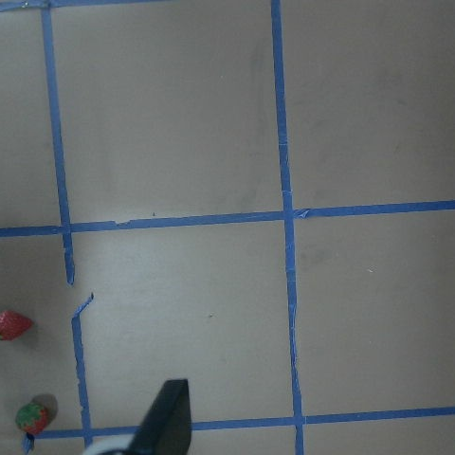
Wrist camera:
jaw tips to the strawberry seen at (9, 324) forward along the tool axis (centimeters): 29.7
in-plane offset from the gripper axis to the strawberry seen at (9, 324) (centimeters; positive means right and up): [-31.2, -7.6]
